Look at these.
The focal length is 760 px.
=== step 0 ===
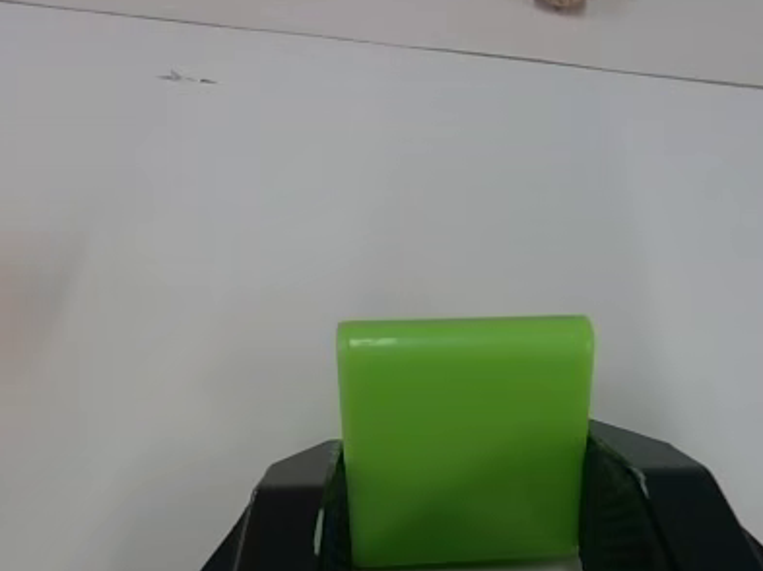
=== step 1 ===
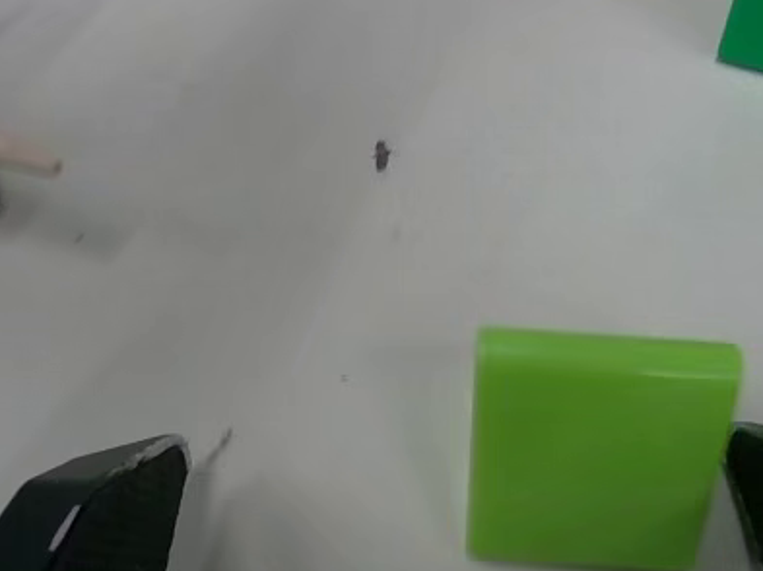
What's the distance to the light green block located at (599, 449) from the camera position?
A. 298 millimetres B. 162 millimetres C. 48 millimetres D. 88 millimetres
D.
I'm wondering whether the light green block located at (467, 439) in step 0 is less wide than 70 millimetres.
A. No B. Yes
B.
